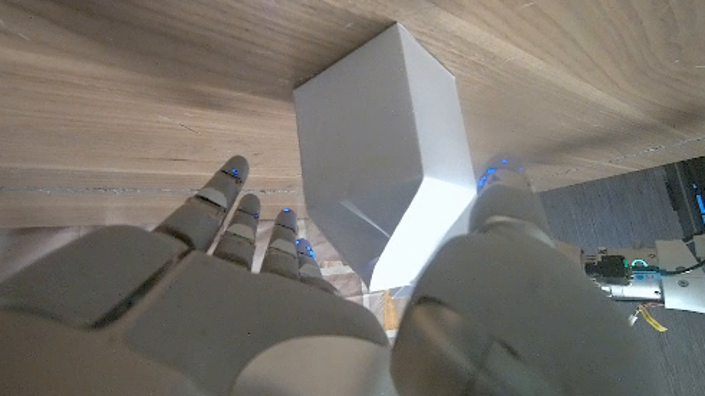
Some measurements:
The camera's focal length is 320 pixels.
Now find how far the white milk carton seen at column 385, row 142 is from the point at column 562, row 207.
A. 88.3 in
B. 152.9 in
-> A
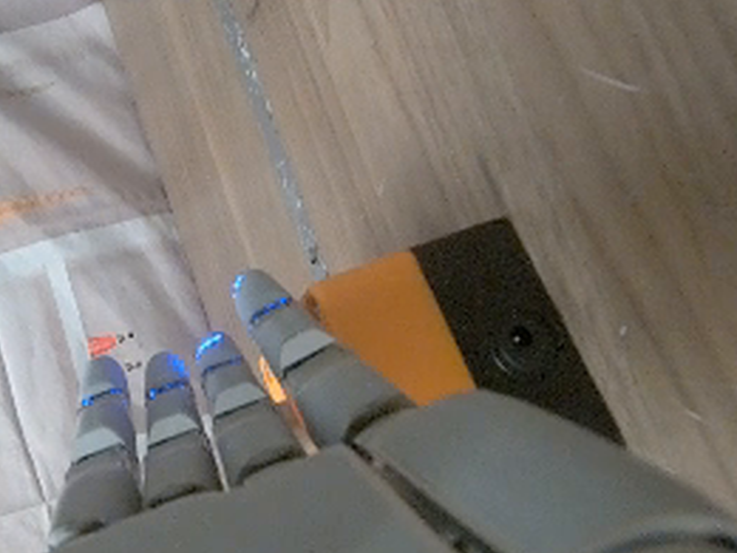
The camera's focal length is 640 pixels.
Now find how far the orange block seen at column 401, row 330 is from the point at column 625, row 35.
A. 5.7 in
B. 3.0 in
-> B
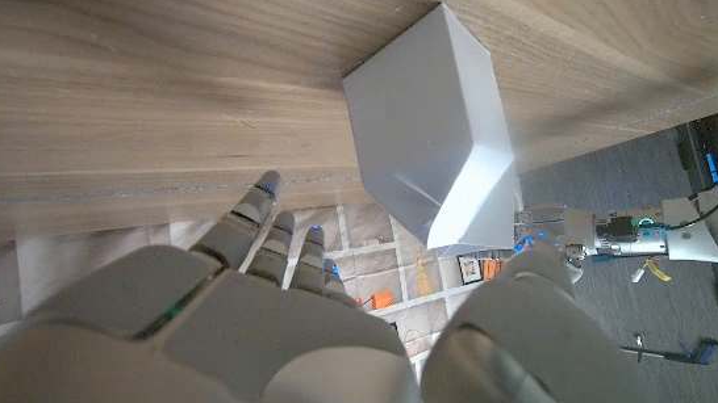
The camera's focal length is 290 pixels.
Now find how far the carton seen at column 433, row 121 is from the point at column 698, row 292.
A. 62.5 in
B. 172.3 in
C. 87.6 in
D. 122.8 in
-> C
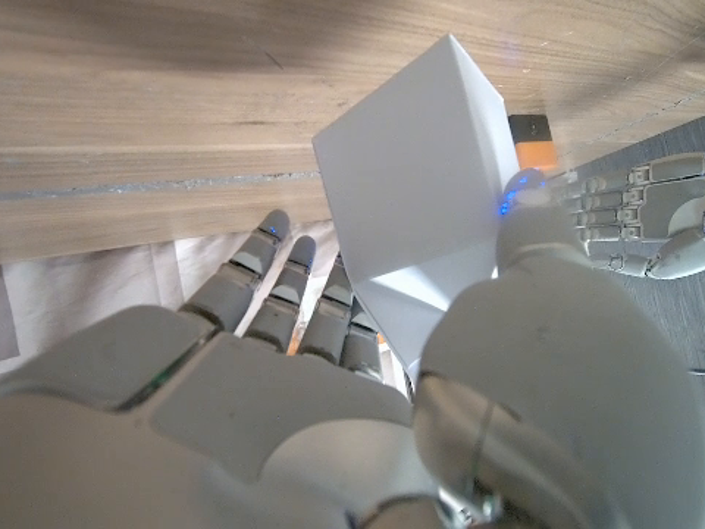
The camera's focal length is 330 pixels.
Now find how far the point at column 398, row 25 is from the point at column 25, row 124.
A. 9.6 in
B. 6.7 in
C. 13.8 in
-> A
